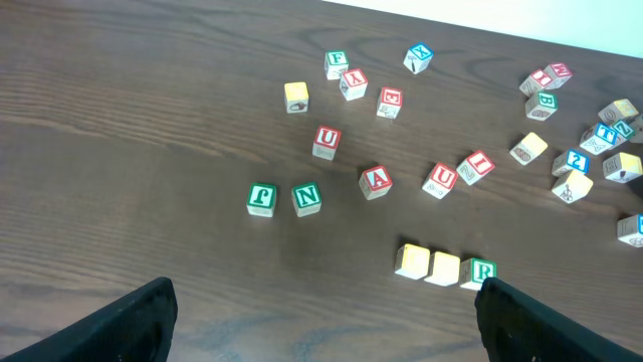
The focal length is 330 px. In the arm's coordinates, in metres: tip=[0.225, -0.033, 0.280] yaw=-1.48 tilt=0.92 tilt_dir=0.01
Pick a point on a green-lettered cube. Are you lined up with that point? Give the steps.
Green-lettered cube: pixel (262, 197)
Spot straight below the gripper: (290, 330)
Offset right in the image ≈ -0.041 m
Offset up in the image ≈ 0.140 m
Image right, in the arm's axes = (cos(yaw), sin(yaw)) = (cos(-1.48), sin(-1.48)) = (0.091, -0.996)
Image up, in the arm's axes = (-sin(yaw), cos(yaw)) = (0.996, 0.091)
Move = offset right × image right + offset up × image up = -0.041 × (0.091, -0.996) + 0.140 × (0.996, 0.091) = (0.136, 0.054) m
Target = tip + move = (0.225, -0.033) + (0.136, 0.054) = (0.361, 0.021) m
Length of the move = √(0.136² + 0.054²) = 0.146 m
Lined up (within 0.02 m)? 0.146 ≥ 0.02, so no
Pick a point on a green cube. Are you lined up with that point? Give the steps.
Green cube: pixel (478, 269)
Spot straight below the gripper: (290, 330)
Offset right in the image ≈ 0.210 m
Offset up in the image ≈ 0.064 m
Image right, in the arm's axes = (cos(yaw), sin(yaw)) = (cos(-1.48), sin(-1.48)) = (0.091, -0.996)
Image up, in the arm's axes = (-sin(yaw), cos(yaw)) = (0.996, 0.091)
Move = offset right × image right + offset up × image up = 0.210 × (0.091, -0.996) + 0.064 × (0.996, 0.091) = (0.083, -0.203) m
Target = tip + move = (0.225, -0.033) + (0.083, -0.203) = (0.308, -0.236) m
Length of the move = √(0.083² + (-0.203)²) = 0.219 m
Lined up (within 0.02 m)? 0.219 ≥ 0.02, so no
